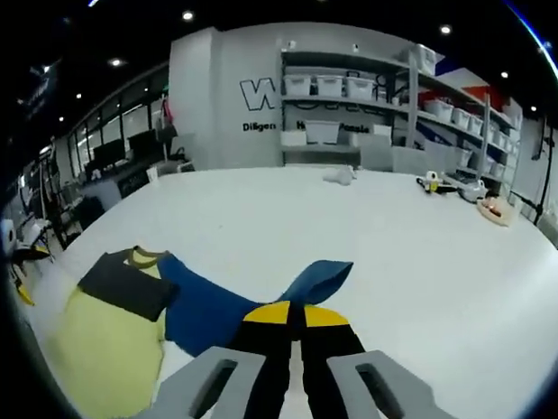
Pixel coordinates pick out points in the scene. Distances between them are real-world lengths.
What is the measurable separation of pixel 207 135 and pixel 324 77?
161.0 cm

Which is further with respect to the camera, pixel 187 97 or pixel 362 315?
pixel 187 97

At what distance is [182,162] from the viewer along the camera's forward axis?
196.1cm

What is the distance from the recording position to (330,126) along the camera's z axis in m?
2.012

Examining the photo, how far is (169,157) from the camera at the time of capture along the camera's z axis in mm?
2112

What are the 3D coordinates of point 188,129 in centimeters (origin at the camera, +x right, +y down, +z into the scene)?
(-124.8, -109.3, 225.0)

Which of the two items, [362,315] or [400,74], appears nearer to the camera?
[362,315]

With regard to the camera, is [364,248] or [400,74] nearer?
[364,248]

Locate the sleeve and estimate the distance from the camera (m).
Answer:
(310, 282), 0.117 m

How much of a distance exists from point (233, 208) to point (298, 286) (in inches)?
19.70

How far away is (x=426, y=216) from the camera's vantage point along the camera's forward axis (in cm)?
48.8

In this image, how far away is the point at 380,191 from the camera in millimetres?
671

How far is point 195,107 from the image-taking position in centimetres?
211.4

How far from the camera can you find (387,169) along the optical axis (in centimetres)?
170.9

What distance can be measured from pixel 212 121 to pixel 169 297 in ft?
8.202

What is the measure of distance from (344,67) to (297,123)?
1.036 meters

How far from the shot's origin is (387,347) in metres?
0.181

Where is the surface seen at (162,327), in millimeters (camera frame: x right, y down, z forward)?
(-189, 181, 218)
